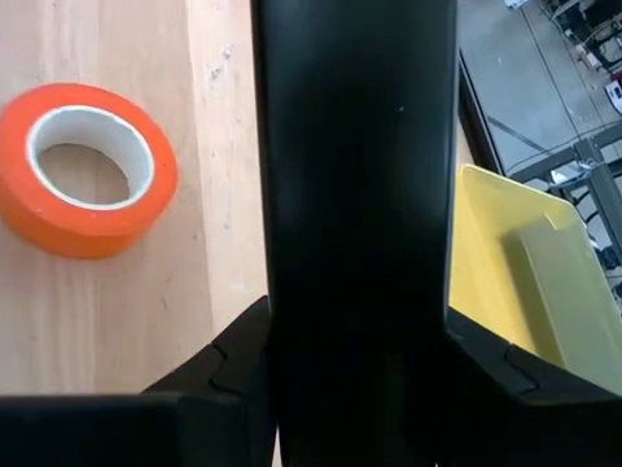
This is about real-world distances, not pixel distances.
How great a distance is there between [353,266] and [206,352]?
2.9cm

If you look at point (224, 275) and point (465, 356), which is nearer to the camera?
point (465, 356)

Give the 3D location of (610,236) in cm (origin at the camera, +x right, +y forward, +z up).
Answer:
(158.8, 223.0, -1.7)

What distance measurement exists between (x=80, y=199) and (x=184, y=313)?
0.06m

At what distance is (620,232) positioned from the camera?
2192 millimetres

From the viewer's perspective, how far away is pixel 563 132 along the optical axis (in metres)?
3.55

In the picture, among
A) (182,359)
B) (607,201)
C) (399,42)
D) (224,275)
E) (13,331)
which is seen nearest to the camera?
(399,42)

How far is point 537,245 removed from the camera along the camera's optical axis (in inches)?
14.28

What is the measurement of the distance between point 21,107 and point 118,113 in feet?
0.11

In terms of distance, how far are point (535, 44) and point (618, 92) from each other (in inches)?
33.67

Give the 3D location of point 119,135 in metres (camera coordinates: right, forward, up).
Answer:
(-0.076, 0.165, 0.039)

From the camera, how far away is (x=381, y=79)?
66 millimetres

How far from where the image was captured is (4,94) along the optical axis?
16.1 cm

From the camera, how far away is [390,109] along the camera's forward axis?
6.7 cm

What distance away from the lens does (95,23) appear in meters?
0.20

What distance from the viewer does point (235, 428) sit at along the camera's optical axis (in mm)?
54

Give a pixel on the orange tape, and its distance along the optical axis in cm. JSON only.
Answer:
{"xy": [80, 165], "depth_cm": 16.9}

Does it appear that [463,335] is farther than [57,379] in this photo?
No
